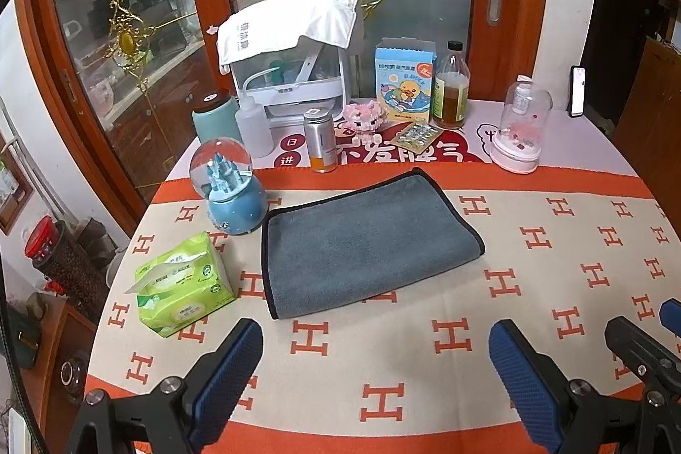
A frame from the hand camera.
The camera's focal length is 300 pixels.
(1) If the box drawn around the blue snow globe is expanded until it covers the phone too, which vertical edge of the box stays where it was, the right or left one?
Solution: left
(2) If the arm on the image's right takes whichever of the two is further right, which does it take, the blue snow globe or the phone?
Solution: the phone
(3) Suppose a robot drags the green tissue pack a little to the right. Relative to the image, is that toward the centre or away from the centre?
Solution: toward the centre
